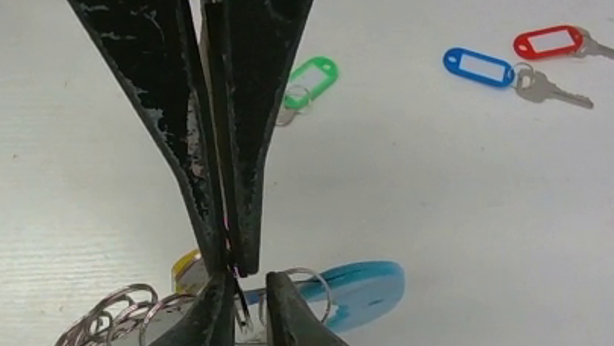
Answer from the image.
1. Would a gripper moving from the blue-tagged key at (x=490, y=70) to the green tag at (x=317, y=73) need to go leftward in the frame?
yes
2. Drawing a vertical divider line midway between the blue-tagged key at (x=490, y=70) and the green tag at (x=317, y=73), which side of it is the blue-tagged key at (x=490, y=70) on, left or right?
right
